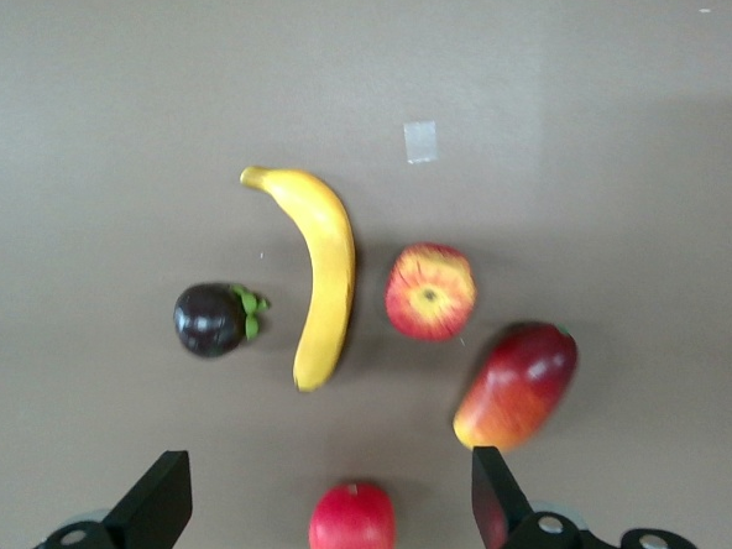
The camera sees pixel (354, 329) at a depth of 41.4 centimeters.
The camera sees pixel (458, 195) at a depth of 38.1 centimeters.
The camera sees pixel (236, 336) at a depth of 38.0 centimeters.
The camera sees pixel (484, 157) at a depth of 37.3 centimeters.
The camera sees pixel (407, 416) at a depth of 42.5 centimeters.
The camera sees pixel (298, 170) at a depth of 38.3 centimeters.
